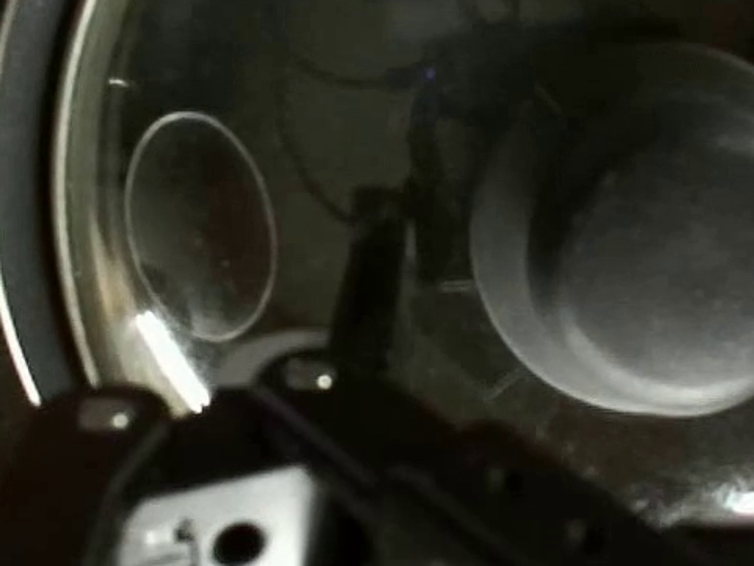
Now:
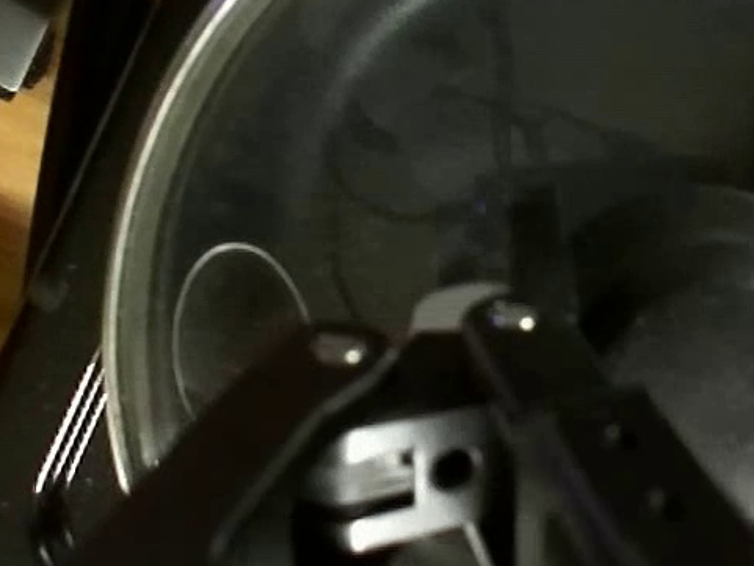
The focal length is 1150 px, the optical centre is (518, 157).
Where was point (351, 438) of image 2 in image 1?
moved
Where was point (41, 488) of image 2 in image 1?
out of view
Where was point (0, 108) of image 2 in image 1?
out of view
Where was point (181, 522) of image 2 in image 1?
on the gripper
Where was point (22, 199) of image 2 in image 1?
out of view
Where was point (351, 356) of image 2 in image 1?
on the gripper
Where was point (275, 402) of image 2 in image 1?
on the gripper
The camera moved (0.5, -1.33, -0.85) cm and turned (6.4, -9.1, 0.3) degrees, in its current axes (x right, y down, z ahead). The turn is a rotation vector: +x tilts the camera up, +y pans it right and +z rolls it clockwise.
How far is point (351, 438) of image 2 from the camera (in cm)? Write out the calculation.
In image 1: it moved, so can't triangulate
Depth by eye ≈ 11.5 cm
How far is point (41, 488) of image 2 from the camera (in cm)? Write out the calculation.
In image 1: out of view, so can't triangulate
Depth by eye ≈ 29.3 cm
